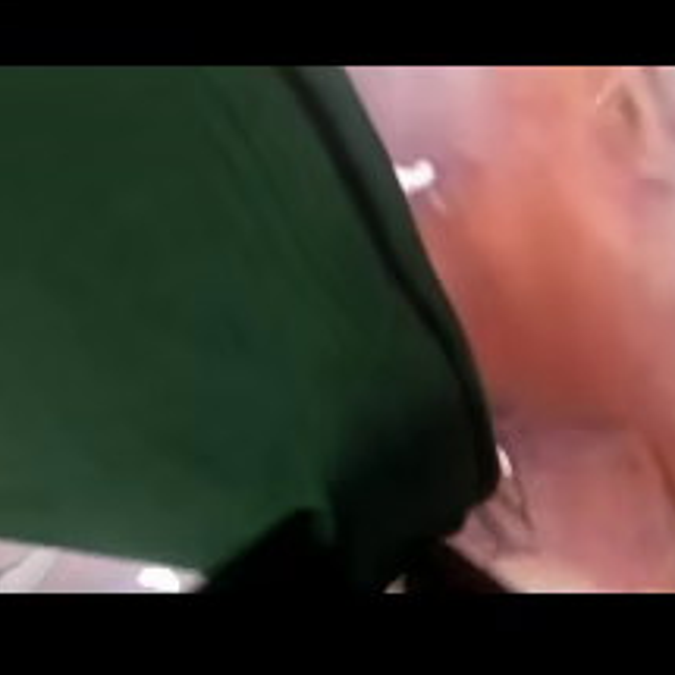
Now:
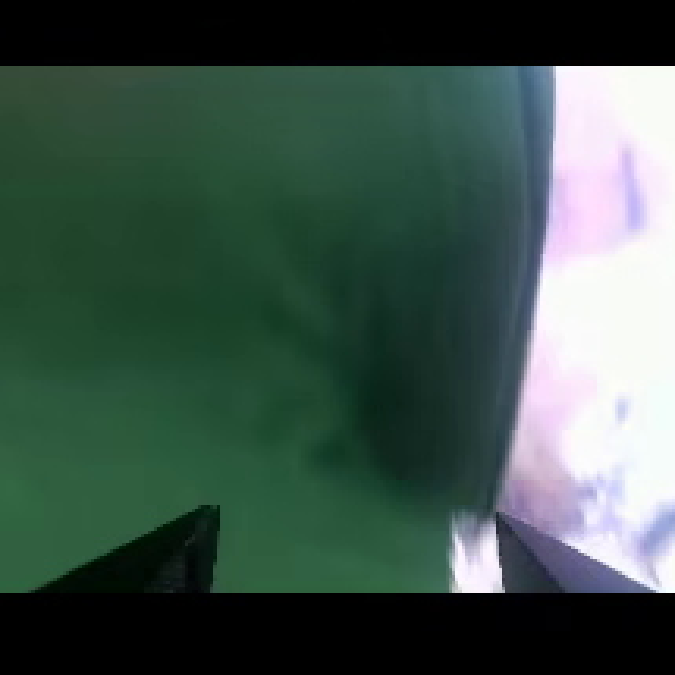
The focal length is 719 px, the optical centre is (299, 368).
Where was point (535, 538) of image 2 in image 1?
on the gripper
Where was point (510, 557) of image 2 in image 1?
on the gripper
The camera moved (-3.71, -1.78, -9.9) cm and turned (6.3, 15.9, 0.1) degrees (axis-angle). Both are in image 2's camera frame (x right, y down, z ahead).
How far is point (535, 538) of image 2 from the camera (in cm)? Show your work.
In image 1: it moves with the camera, so can't triangulate
Depth by eye ≈ 14.3 cm
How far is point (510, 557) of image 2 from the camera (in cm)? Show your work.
In image 1: it moves with the camera, so can't triangulate
Depth by eye ≈ 14.9 cm
